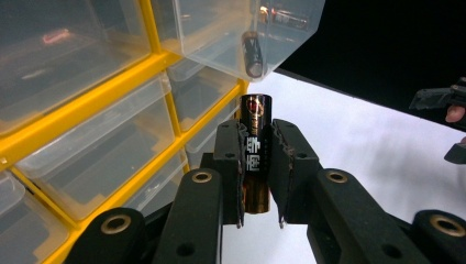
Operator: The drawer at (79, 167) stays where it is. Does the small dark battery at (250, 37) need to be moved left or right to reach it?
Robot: left
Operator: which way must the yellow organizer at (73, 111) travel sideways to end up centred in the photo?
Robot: right
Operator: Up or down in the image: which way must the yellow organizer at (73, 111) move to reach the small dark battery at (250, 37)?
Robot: up
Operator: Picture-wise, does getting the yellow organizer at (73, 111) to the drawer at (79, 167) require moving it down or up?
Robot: down
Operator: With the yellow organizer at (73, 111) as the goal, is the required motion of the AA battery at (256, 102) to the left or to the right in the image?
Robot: left
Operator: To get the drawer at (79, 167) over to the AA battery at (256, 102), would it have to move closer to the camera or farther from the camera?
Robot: closer
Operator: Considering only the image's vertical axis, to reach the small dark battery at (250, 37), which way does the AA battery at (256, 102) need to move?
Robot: up
